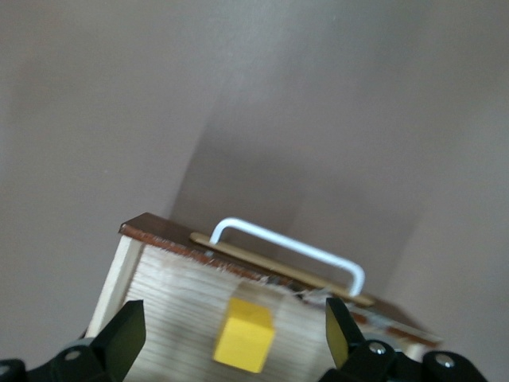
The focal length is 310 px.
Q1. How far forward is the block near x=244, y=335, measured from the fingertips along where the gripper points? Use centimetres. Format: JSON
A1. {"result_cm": 12.2}

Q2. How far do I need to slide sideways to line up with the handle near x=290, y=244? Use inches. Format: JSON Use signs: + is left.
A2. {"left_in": -1.9}

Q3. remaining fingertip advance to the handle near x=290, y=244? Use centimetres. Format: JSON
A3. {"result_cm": 15.5}

